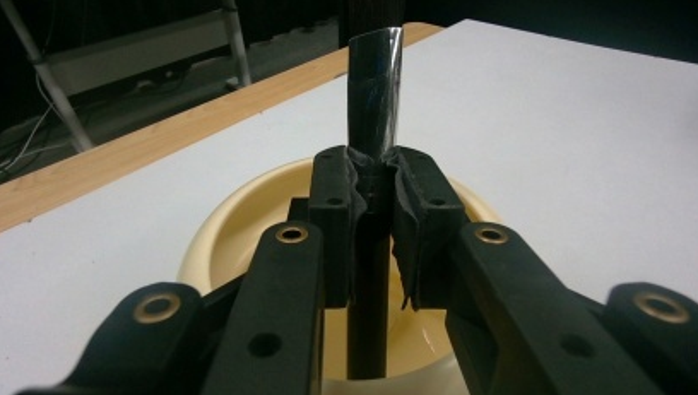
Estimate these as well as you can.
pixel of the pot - (231,212)
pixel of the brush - (375,84)
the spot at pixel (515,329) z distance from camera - 55 millimeters.
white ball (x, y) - No white ball in this image.
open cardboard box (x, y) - Not found.
